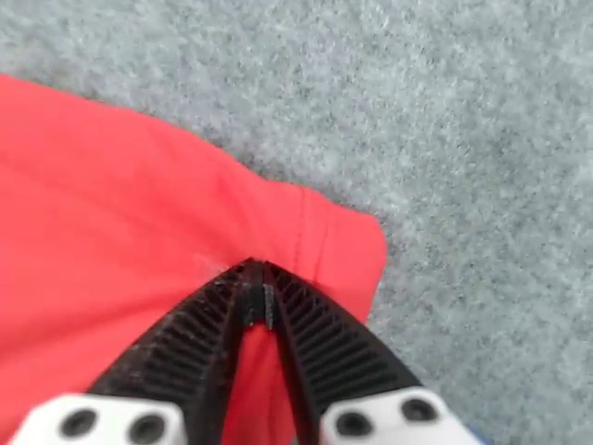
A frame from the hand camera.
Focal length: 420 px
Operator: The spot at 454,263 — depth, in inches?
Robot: 5.5in.
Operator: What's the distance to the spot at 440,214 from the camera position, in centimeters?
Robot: 13.7cm.
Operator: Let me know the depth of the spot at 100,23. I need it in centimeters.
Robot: 11.1cm.
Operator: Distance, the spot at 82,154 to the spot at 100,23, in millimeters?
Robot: 35mm.
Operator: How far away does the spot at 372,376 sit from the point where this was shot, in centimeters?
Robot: 8.6cm.
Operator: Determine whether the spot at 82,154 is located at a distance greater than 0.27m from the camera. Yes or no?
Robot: No.
